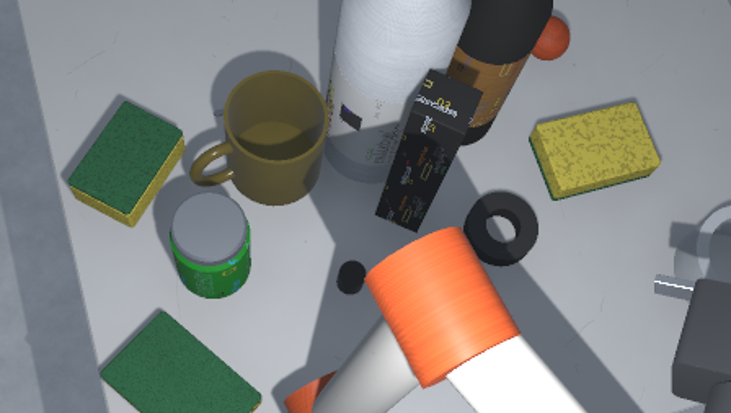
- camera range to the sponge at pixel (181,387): 71.7 cm.
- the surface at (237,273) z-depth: 72.8 cm.
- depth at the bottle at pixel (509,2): 65.7 cm.
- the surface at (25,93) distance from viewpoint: 160.8 cm.
